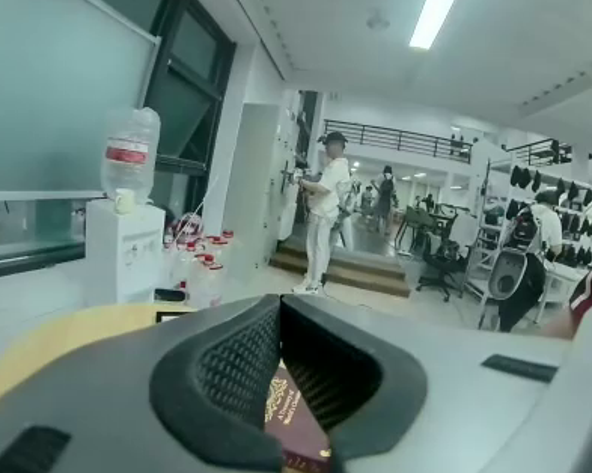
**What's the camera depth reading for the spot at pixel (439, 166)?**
4.79 meters.

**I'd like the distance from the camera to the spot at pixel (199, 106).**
Maybe 1.91 meters.

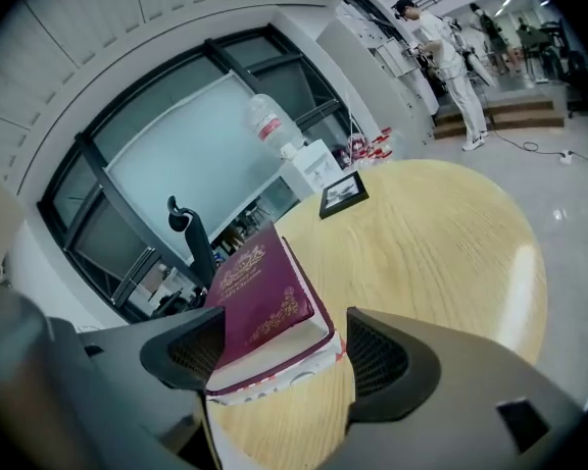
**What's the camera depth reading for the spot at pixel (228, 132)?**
1.23 meters.

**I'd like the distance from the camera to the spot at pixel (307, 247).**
Maybe 0.31 meters.

